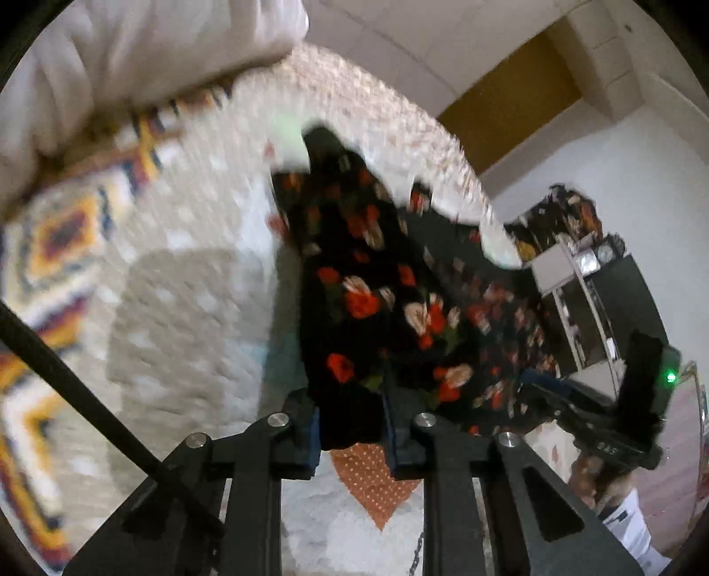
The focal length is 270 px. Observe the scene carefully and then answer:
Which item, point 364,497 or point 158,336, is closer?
point 158,336

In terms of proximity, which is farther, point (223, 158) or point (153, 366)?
point (223, 158)

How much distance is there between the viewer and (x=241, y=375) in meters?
0.143

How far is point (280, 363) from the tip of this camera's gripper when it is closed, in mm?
55

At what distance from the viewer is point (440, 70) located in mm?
1327

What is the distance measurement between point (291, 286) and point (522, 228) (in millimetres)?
2508

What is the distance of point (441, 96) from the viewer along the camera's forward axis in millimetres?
1530

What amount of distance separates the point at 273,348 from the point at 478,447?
0.131m

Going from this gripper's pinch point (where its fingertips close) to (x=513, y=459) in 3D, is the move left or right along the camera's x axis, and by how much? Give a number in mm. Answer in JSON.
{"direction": "right", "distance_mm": 45}

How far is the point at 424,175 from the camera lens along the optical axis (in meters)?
0.524

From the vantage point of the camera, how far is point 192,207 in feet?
0.556

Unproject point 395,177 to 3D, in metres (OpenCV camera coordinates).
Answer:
(0.071, -0.201, 0.421)

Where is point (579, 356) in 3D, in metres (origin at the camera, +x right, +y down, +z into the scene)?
(1.442, 0.379, 1.254)

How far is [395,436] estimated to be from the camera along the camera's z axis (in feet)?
0.244

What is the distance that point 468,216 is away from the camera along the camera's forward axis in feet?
1.991

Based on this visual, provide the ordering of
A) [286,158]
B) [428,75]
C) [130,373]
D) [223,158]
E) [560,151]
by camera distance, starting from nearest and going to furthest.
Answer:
[130,373] < [223,158] < [286,158] < [428,75] < [560,151]

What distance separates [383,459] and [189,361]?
146 mm

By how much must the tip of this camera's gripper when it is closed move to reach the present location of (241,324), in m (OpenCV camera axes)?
(-0.068, -0.018, 0.027)

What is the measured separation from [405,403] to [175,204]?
0.195 meters

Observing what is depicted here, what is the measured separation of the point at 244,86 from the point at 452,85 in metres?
1.904

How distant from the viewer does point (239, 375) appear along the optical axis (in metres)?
0.143

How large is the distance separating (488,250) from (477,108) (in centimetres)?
241.7

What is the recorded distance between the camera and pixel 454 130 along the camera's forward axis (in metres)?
2.243

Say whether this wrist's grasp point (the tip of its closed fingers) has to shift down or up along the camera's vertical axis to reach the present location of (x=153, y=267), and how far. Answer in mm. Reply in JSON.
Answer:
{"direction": "up", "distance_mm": 53}

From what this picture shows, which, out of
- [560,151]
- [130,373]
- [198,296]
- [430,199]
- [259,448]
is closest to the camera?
[259,448]

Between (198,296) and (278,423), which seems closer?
(278,423)

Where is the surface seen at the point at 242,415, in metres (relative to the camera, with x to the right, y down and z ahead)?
(-0.061, 0.066, 0.132)
